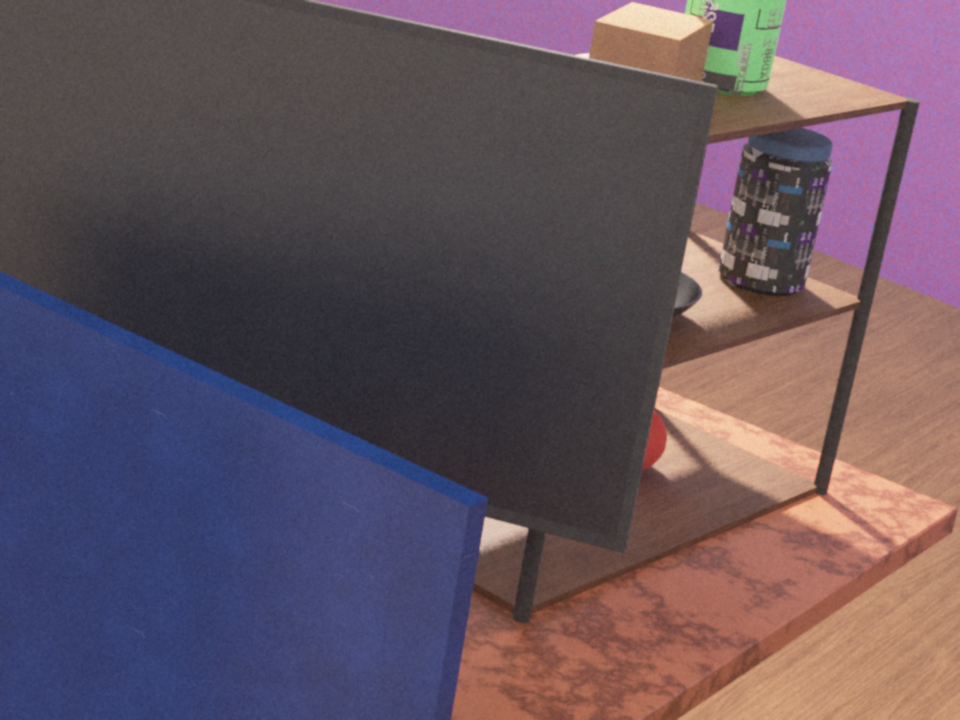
Distance of the point at <569, 24> relative to the monitor near <368, 226>?
approx. 4.44m
the monitor near <368, 226> vs the jar near <776, 211>, which is further away
the jar
camera to the point at <155, 66> distance pls
approx. 1.55m
Find the distance between the point at <314, 202> and the camera.
approx. 1.55m
Out of the point at <950, 688> and the point at <566, 58>, which is closer in?
the point at <566, 58>
Depth order question: does the point at <569, 24> come after the point at <390, 438> going away from the camera?
yes
